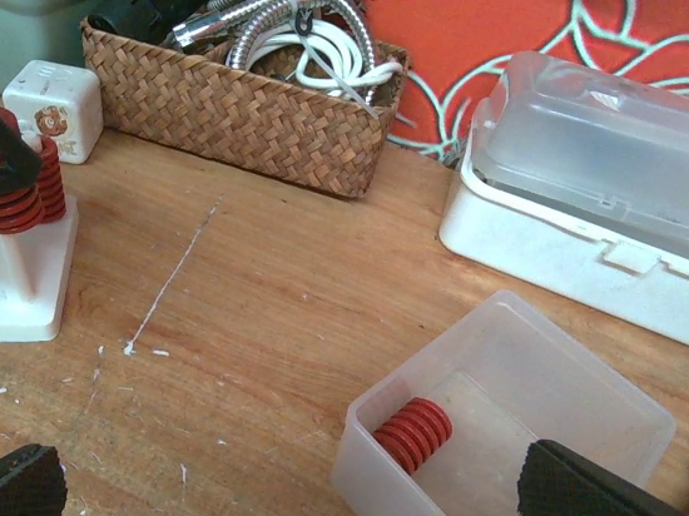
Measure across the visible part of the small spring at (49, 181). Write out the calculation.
Physical size ≈ 5.4 cm
Opposite edges: (43, 136), (55, 219)
Size in pixels = √((55 - 43)² + (219 - 136)²) = 84 px
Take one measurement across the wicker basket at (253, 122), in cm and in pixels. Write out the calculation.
Physical size ≈ 25.0 cm
Opposite edges: (88, 67), (384, 139)
Size in pixels = √((384 - 88)² + (139 - 67)²) = 305 px
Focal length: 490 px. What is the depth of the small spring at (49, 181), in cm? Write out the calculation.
Distance = focal length · physical size / size in pixels = 490 · 5.4 / 84 = 31.5 cm
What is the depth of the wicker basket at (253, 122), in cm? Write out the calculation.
Distance = focal length · physical size / size in pixels = 490 · 25.0 / 305 = 40.2 cm
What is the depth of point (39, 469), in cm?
8.8
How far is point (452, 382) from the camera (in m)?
0.322
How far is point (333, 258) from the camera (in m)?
0.383
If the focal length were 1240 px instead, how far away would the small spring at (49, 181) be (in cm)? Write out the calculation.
Distance = focal length · physical size / size in pixels = 1240 · 5.4 / 84 = 79.7 cm
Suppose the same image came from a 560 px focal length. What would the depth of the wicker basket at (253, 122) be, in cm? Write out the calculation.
Distance = focal length · physical size / size in pixels = 560 · 25.0 / 305 = 45.9 cm
